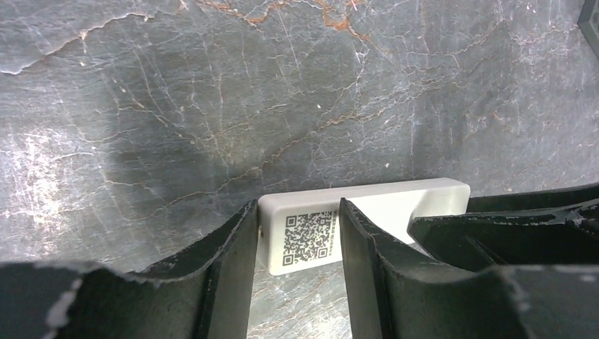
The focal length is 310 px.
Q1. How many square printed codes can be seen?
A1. Just one.

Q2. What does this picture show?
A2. Dark gripper fingers are around a long white block with a black-and-white square code on it, on a grey stone-like surface with pale and rusty veins.

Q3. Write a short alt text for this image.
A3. A white block with a printed code between black gripper fingers on a veined grey surface.

Q4. Camera distance of the spot at (61, 229) (inches)? Just the number.
A4. 4.5

